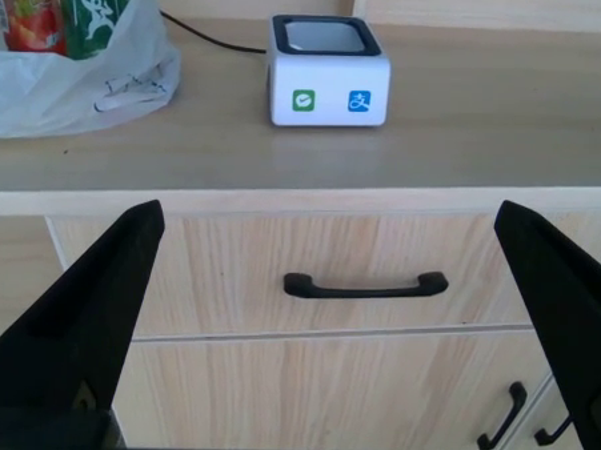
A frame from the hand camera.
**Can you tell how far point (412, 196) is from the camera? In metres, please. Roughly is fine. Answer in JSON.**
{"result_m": 0.29}

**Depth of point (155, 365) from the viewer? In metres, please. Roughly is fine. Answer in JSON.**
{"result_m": 0.38}

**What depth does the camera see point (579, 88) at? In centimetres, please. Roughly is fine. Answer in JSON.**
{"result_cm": 49}

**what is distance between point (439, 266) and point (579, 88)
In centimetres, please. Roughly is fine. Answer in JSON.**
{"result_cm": 32}

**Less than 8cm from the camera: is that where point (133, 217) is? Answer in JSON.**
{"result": false}

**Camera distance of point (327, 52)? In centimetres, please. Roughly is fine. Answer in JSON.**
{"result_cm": 34}

